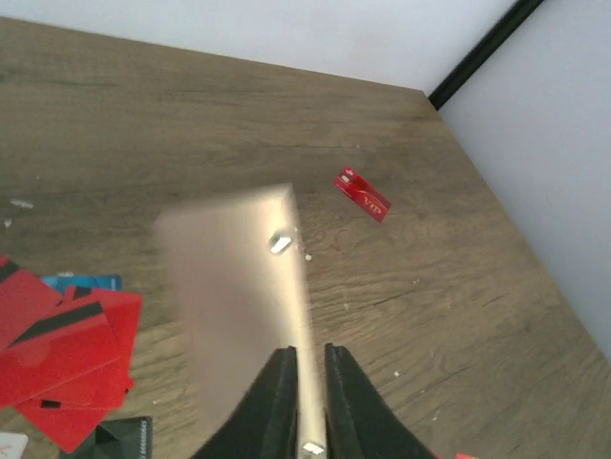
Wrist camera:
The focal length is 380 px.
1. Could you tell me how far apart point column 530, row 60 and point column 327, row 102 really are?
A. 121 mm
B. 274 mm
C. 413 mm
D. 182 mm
C.
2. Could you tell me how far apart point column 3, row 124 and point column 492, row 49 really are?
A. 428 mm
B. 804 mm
B.
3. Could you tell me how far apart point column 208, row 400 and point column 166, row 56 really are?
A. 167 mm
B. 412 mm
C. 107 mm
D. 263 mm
B.
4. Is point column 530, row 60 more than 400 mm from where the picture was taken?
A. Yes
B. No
A.
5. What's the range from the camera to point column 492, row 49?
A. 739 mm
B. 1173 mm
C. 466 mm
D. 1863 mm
A.
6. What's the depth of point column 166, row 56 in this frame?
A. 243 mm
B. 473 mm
B.
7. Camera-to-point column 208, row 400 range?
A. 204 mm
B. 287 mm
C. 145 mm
B.
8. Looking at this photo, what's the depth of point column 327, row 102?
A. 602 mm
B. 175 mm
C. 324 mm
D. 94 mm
A.
